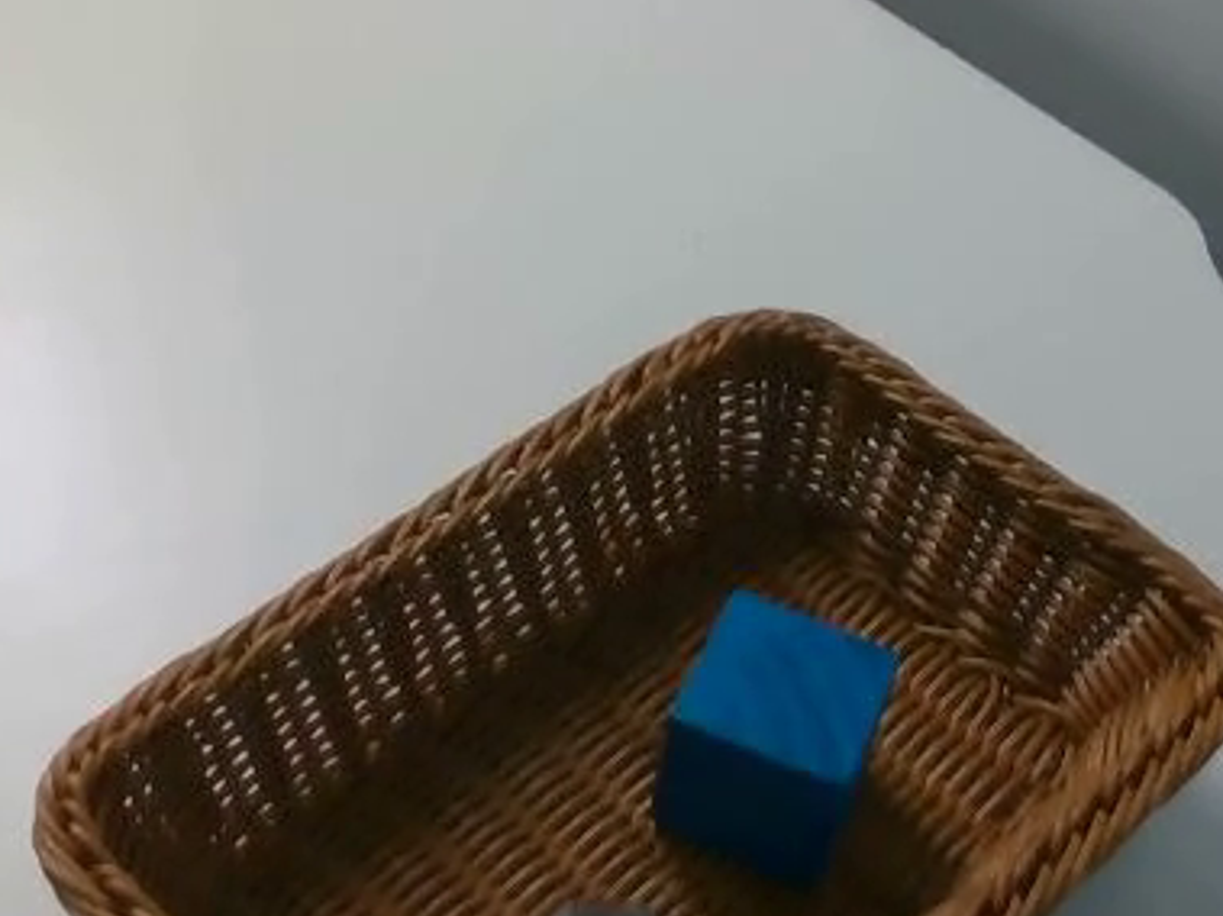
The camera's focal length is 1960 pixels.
1. Width of the blue cube please.
53 millimeters
2. How far does the blue cube at [776, 727] sit from the basket at [427, 553]?
108 millimeters
